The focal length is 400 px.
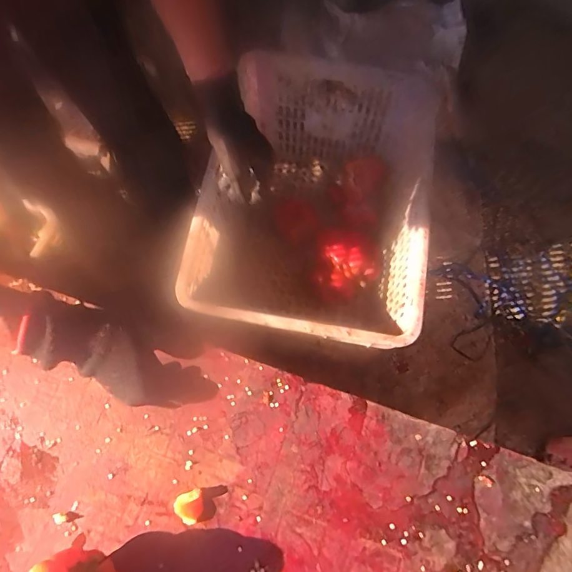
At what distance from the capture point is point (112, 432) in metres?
0.453

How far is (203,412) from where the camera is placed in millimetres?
459

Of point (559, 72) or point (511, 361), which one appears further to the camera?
point (559, 72)

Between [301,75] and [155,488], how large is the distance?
0.734 m

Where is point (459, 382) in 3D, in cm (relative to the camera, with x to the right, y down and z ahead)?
(35.3, 19.6, 80.6)

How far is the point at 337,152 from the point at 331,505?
755 mm

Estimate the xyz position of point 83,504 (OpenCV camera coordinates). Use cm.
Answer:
(-21.7, 23.4, 42.6)

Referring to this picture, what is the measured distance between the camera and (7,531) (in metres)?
0.418

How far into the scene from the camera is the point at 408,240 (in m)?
0.670

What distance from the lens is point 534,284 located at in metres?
0.943

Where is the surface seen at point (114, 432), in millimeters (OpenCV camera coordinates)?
(-195, 166, 452)

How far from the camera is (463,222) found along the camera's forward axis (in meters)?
0.943

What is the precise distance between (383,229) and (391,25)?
76.5 centimetres

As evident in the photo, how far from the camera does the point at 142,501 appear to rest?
1.401 feet

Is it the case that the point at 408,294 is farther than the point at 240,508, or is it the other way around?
the point at 408,294

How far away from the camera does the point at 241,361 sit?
484mm

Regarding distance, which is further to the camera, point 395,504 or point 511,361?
point 511,361

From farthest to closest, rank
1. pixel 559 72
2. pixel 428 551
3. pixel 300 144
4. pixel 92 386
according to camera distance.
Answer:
pixel 559 72
pixel 300 144
pixel 92 386
pixel 428 551

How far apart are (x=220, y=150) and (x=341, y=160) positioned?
1.858ft

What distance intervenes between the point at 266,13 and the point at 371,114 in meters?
0.960

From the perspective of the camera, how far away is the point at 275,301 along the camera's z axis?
874 mm

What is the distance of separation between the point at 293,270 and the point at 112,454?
53.7 cm

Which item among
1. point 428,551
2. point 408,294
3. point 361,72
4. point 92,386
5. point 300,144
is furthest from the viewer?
point 300,144
